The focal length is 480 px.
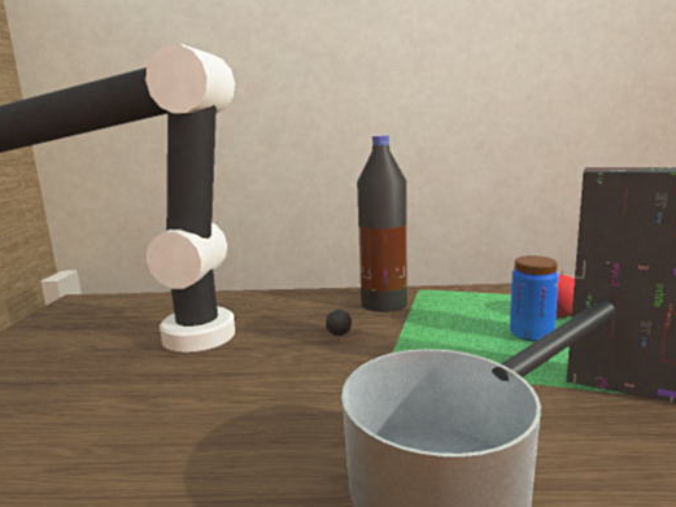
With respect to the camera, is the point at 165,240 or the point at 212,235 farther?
the point at 212,235

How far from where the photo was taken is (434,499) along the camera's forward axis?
1.168ft

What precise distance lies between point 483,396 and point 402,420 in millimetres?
92

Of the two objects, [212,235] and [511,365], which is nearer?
[511,365]

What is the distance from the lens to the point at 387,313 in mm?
858

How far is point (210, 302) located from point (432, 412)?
399 millimetres

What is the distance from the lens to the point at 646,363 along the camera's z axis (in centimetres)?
55.6

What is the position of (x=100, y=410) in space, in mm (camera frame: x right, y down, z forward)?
(-296, 195, 593)

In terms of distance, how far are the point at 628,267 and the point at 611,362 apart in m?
0.120

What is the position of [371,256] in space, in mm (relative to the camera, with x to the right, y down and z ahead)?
(59, 5, 841)

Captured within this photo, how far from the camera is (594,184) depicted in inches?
21.08

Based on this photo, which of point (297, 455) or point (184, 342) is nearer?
point (297, 455)

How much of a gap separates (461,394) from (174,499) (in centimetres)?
29.9

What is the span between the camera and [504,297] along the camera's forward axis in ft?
2.966

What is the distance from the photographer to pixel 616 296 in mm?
553

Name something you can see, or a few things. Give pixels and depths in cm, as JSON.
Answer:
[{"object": "ball", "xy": [338, 322], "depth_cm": 75.1}, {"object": "bottle", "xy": [383, 231], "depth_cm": 82.3}, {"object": "jar", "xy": [533, 297], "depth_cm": 69.7}, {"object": "pot", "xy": [449, 420], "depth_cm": 51.7}]

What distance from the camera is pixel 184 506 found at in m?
0.435

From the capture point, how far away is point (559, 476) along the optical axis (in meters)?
0.450
